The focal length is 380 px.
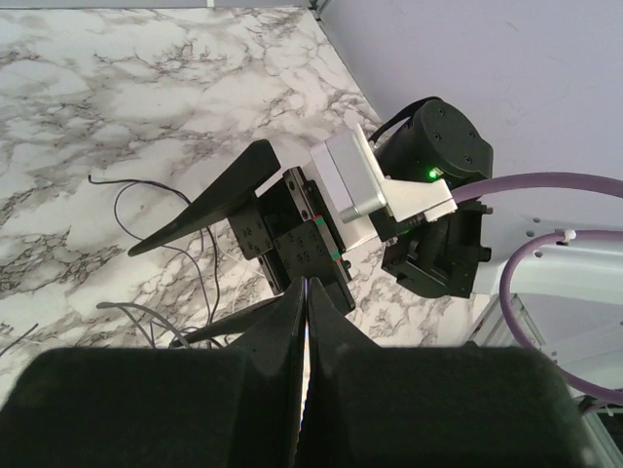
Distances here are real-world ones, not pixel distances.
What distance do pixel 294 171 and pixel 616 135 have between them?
627 mm

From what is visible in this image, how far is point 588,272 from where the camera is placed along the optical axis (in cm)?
28.2

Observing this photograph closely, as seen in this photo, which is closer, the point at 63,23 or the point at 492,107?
the point at 63,23

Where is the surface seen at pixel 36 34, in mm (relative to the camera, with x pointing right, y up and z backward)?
(-329, 240, -452)

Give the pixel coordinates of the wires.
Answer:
(139, 181)

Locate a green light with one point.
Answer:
[431, 174]

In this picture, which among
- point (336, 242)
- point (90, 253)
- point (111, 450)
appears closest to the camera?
point (111, 450)

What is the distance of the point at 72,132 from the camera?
1.424 ft

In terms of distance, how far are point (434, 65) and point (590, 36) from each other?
0.820 ft

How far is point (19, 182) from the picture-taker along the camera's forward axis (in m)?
0.387

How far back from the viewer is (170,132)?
504 mm

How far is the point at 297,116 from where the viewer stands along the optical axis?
649mm

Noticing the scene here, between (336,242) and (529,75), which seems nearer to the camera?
(336,242)

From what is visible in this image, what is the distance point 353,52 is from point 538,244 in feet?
2.256

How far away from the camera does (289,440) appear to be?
6.8 cm

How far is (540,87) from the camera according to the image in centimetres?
64.3

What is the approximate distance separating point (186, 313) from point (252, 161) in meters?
0.265

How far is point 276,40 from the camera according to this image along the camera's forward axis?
69.4 centimetres

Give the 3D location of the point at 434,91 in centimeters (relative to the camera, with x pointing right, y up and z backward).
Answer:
(24.8, 28.9, -76.2)
